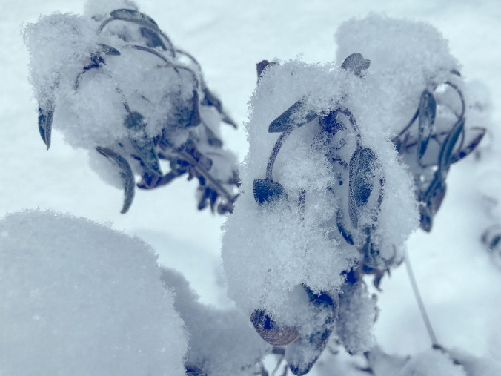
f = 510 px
the curled leaf @ (360, 181) - width	1.2 cm
camera range to the curled leaf @ (360, 181)	24.3 cm
